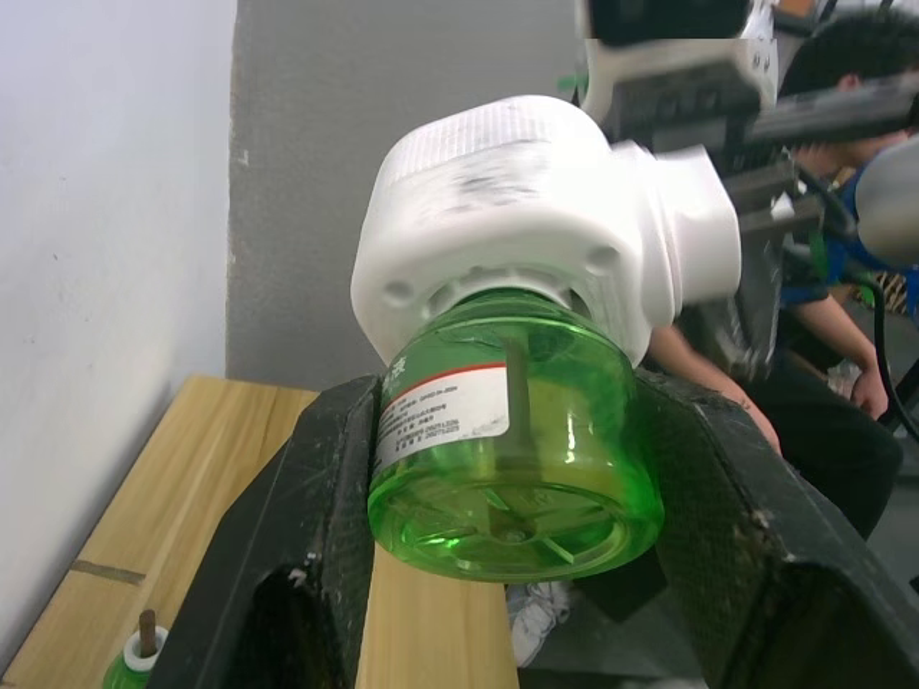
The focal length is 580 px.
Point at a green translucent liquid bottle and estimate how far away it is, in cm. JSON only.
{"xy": [511, 477], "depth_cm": 6.9}
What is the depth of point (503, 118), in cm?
11.0
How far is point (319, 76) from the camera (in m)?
0.619
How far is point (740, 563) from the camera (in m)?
0.061
